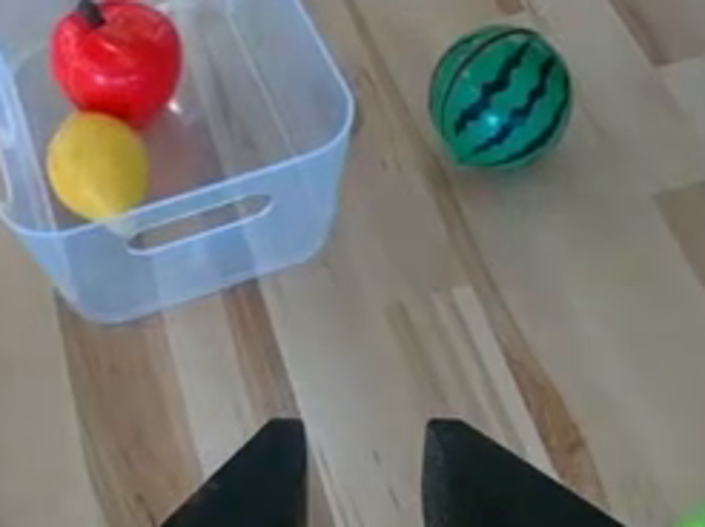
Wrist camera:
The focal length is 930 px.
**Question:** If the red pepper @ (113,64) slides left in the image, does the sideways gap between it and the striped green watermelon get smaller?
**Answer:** no

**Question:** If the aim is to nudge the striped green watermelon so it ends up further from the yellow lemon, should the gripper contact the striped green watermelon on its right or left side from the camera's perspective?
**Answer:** left

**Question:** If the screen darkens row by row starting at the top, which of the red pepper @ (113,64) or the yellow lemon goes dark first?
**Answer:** the red pepper

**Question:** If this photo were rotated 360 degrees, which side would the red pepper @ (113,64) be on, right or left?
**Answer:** left

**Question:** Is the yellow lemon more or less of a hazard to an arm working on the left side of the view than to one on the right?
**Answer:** more

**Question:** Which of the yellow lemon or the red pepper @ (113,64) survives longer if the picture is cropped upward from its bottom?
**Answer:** the red pepper

